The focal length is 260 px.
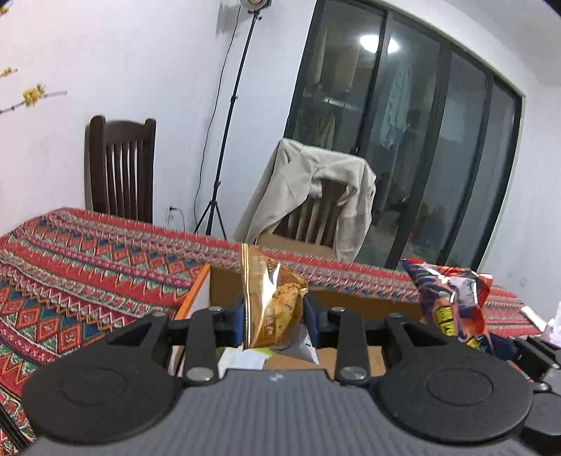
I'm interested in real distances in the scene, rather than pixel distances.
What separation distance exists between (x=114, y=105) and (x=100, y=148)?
17.1 cm

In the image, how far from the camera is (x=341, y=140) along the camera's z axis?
1903 millimetres

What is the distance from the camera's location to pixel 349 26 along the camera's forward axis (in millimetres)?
1509

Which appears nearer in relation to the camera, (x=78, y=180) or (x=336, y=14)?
(x=78, y=180)

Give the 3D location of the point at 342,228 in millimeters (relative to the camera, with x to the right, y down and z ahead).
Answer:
(307, -25, 1215)

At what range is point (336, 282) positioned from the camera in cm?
48.8

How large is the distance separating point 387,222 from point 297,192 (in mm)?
1313

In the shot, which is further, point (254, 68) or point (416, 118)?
point (416, 118)

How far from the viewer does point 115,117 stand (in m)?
0.640

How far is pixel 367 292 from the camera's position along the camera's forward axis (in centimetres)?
47.5

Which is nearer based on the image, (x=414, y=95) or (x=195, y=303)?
(x=195, y=303)

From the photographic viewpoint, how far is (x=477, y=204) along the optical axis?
6.725ft

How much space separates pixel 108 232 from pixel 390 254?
7.074 ft

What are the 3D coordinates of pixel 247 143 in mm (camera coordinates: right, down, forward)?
(-196, -580, 1622)

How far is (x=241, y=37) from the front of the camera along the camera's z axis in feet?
4.307

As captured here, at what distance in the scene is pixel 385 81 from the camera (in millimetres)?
1685

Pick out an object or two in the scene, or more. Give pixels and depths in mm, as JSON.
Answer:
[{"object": "box", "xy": [224, 281], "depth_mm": 318}, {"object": "biscuit pack", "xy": [272, 302], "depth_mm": 135}]

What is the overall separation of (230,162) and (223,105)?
38.0cm
